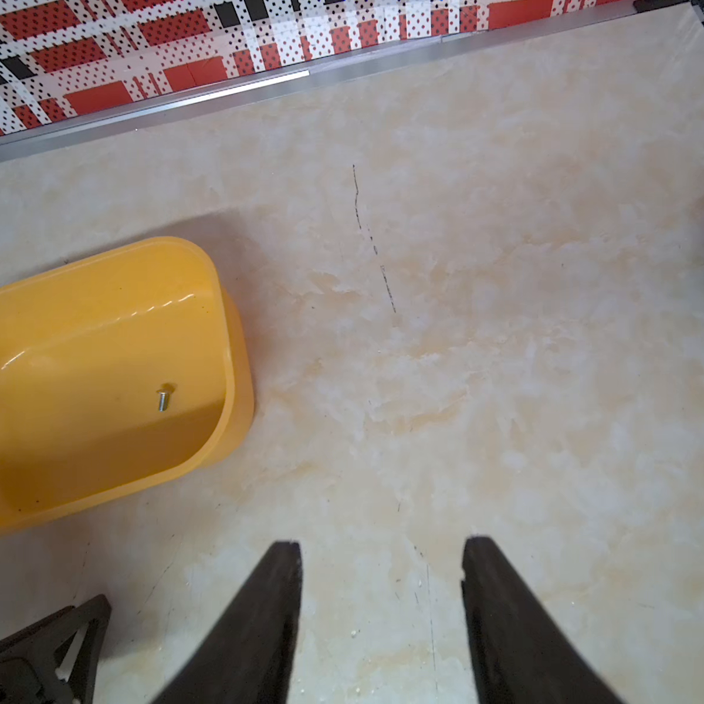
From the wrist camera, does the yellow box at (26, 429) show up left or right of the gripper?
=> left
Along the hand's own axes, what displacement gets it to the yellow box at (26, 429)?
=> 11.5 inches to the left, 4.5 inches down, 7.9 inches forward
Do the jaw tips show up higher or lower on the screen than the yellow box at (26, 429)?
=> Lower
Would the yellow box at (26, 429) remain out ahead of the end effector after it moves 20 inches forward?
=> No
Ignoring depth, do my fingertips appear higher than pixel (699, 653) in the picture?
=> Yes
